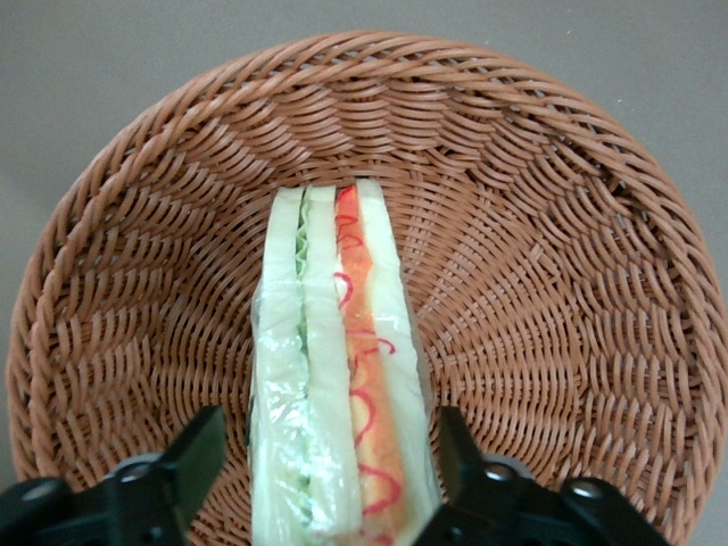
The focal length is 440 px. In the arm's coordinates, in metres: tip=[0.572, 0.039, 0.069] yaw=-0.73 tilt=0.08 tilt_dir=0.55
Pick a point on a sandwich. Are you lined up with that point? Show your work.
Sandwich: pixel (341, 375)
Where the gripper would land: (334, 420)
Error right in the picture: about 0.004 m
Error up in the picture: about 0.026 m
Picture right, in the arm's axes = (cos(yaw), sin(yaw)) = (cos(-0.73), sin(-0.73)) = (0.745, -0.667)
Picture up, in the arm's axes = (-sin(yaw), cos(yaw)) = (0.667, 0.745)
Move = error right * picture right + error up * picture up = 0.004 * (0.745, -0.667) + 0.026 * (0.667, 0.745) = (0.020, 0.017) m
Goal = tip + move = (0.572, 0.039) + (0.020, 0.017) = (0.592, 0.056) m
Distance to move = sqrt(0.020^2 + 0.017^2) = 0.026 m
Lined up (within 0.02 m)? 0.026 >= 0.02, so no
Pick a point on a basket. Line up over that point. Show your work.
Basket: pixel (569, 284)
Where the gripper would land: (334, 420)
Error right in the picture: about 0.115 m
Error up in the picture: about 0.042 m
Picture right, in the arm's axes = (cos(yaw), sin(yaw)) = (cos(-0.73), sin(-0.73)) = (0.745, -0.667)
Picture up, in the arm's axes = (-sin(yaw), cos(yaw)) = (0.667, 0.745)
Move = error right * picture right + error up * picture up = 0.115 * (0.745, -0.667) + 0.042 * (0.667, 0.745) = (0.114, -0.045) m
Goal = tip + move = (0.572, 0.039) + (0.114, -0.045) = (0.686, -0.006) m
Distance to move = sqrt(0.114^2 + (-0.045)^2) = 0.123 m
Lined up before moving (within 0.02 m)? 0.123 >= 0.02, so no
